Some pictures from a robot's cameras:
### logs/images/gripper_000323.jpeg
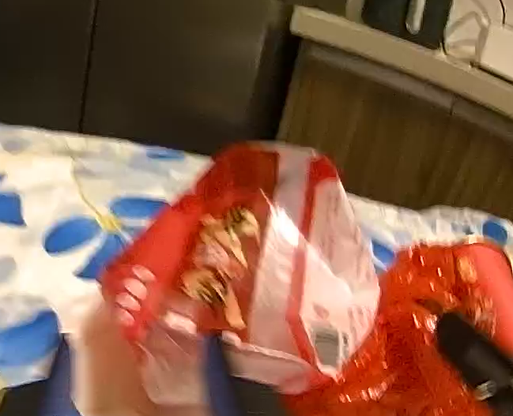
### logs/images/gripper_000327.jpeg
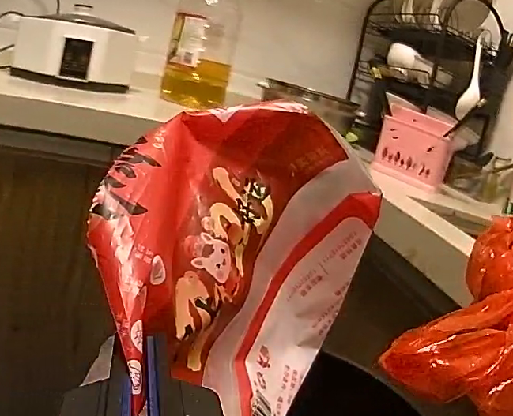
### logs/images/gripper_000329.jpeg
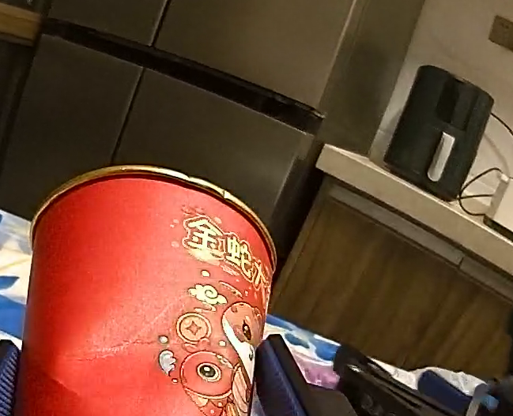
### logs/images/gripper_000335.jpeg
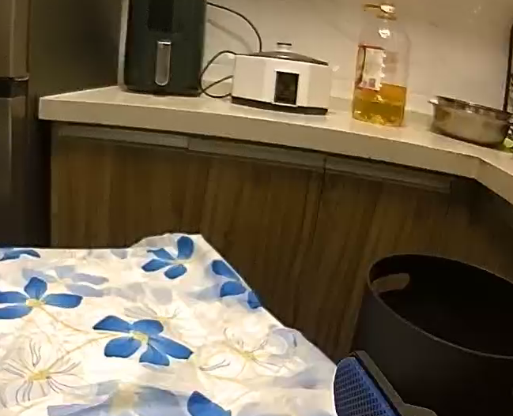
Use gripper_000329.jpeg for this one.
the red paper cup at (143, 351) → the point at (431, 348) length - 90.8 cm
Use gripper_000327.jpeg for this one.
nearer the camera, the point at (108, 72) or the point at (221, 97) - the point at (108, 72)
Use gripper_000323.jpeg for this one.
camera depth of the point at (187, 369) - 16.1 cm
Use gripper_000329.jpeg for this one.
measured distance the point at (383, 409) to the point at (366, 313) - 77.8 cm
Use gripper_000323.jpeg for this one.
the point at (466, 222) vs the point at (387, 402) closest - the point at (387, 402)
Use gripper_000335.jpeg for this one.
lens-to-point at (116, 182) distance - 105.3 cm
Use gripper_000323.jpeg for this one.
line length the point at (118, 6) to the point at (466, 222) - 72.8 cm
